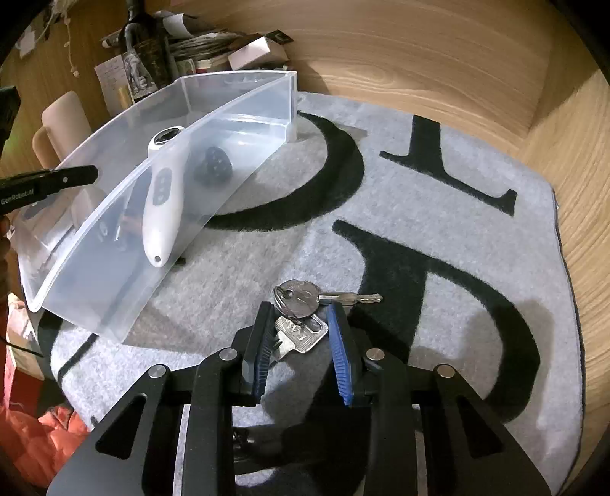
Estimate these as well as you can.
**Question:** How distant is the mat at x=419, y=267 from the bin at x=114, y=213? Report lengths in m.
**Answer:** Close to 0.178 m.

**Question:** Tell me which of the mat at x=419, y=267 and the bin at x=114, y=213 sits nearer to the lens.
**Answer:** The bin is closer to the camera.

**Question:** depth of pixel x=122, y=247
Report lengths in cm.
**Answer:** The depth is 9.8 cm.

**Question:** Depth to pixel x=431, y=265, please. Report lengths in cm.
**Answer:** It's roughly 14.2 cm from the lens.

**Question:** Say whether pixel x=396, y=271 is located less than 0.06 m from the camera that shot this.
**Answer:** nope

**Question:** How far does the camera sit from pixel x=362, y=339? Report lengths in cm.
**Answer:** Roughly 8.6 cm from the viewpoint.

